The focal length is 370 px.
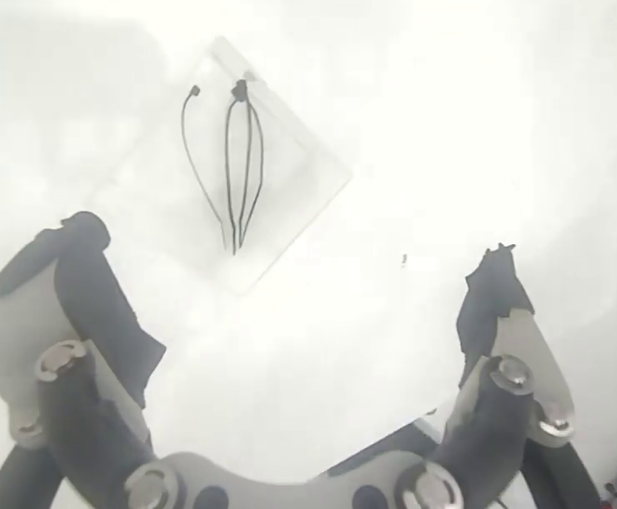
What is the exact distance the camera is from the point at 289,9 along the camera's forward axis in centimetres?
18.7

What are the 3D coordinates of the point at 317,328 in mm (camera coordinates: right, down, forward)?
(6, 58, 297)

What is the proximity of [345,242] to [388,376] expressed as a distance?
0.531ft

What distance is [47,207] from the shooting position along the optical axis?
0.189m

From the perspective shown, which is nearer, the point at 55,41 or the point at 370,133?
the point at 55,41

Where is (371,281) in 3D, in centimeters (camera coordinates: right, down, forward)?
(4.9, 2.1, 29.5)

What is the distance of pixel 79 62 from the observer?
0.167 m

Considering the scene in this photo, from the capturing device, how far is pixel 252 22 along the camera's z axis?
0.184 m

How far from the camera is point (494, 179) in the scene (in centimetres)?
29.2

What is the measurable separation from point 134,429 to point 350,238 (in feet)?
0.686

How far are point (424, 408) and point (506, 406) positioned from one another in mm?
363

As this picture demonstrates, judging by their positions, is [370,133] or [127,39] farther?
[370,133]

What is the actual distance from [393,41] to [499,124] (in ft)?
0.355

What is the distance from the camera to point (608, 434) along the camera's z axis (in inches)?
102.13

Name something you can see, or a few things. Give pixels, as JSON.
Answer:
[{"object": "clear plastic sheet", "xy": [303, 171]}, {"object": "zip ties", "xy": [233, 171]}]

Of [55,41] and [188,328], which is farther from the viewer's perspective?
[188,328]

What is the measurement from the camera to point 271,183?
0.227 meters

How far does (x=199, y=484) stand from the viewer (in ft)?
0.207
